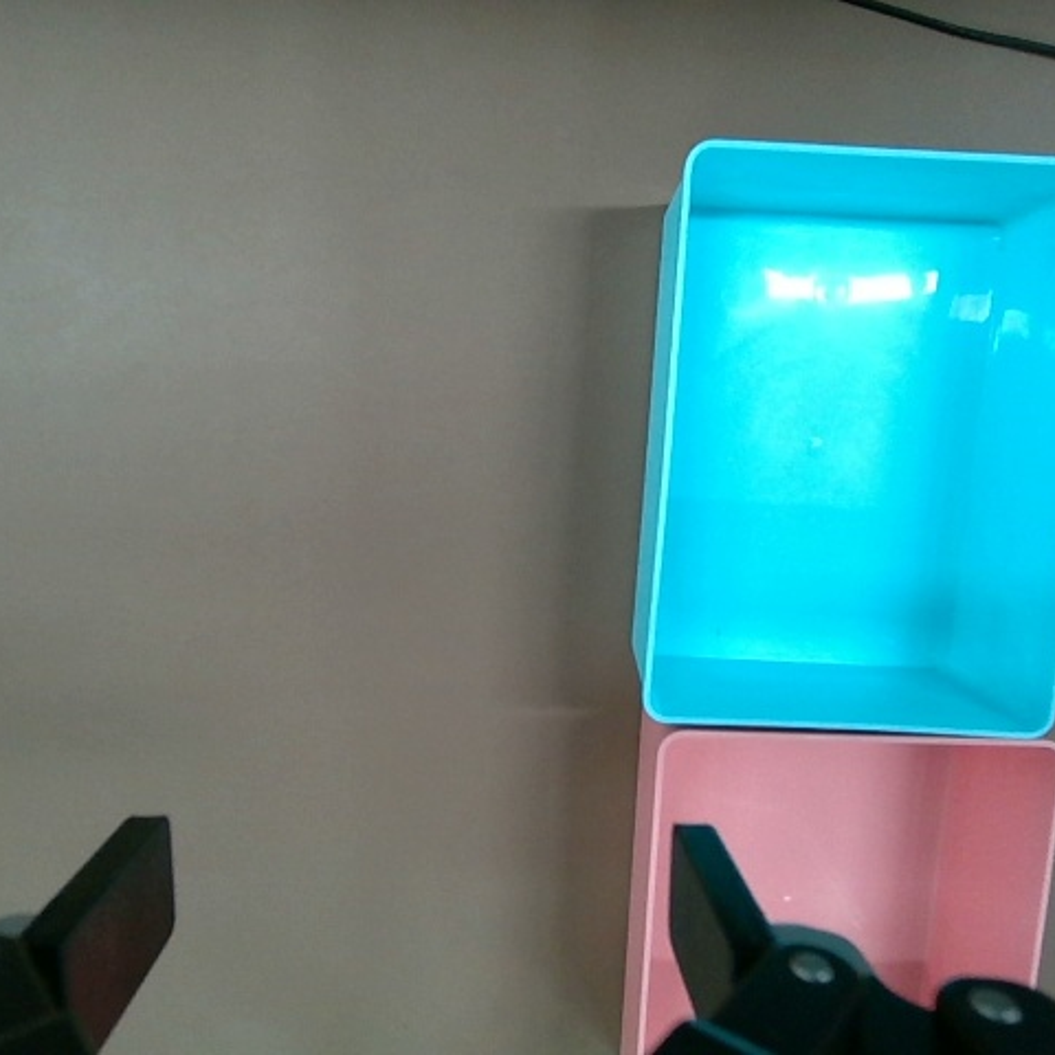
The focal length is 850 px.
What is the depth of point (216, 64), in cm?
53.2
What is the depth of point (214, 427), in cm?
56.7
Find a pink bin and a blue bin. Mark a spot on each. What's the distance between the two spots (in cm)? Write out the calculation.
Pink bin: at (902, 845), depth ≈ 60.6 cm
Blue bin: at (886, 324), depth ≈ 55.7 cm
Offset in the image plane ≈ 36.3 cm
Depth offset = 60.6 - 55.7 = 4.9 cm
Straight-line distance = sqrt(offset in the image plane^2 + depth offset^2) = sqrt(36.3^2 + 4.9^2) = 36.6 cm
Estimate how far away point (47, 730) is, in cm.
60.0
